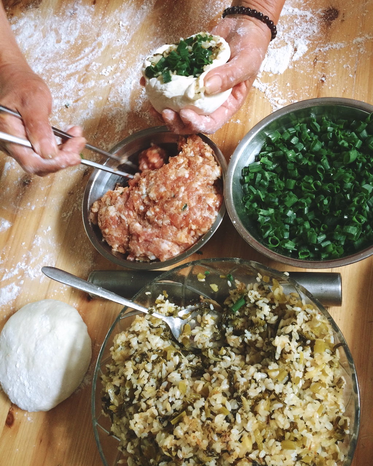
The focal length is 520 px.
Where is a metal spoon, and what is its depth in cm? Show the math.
Pixel: (110, 296)
Endpoints: (41, 271), (216, 322)
Span in pixels = sqrt((216 - 41)^2 + (322 - 271)^2) = 182 px
Real span ≈ 18.5 cm
Depth = focal length * real span / span in pixels = 520 * 18.5 / 182 = 52.9 cm
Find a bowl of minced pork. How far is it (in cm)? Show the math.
Pixel: (156, 199)
Endpoints: (99, 252), (214, 144)
Span in pixels = sqrt((214 - 99)^2 + (252 - 144)^2) = 158 px
Real span ≈ 17.4 cm
Depth = focal length * real span / span in pixels = 520 * 17.4 / 158 = 57.3 cm
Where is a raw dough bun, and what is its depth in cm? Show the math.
Pixel: (186, 86)
Endpoints: (148, 98), (228, 59)
Span in pixels = sqrt((228 - 148)^2 + (98 - 59)^2) = 89 px
Real span ≈ 9.3 cm
Depth = focal length * real span / span in pixels = 520 * 9.3 / 89 = 54.3 cm
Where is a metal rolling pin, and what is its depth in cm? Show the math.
Pixel: (142, 277)
Endpoints: (88, 279), (340, 287)
Span in pixels = sqrt((340 - 88)^2 + (287 - 279)^2) = 252 px
Real span ≈ 28.0 cm
Depth = focal length * real span / span in pixels = 520 * 28.0 / 252 = 57.8 cm
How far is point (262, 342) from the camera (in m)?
0.49
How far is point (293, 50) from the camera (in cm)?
64.0
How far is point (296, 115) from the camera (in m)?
0.56
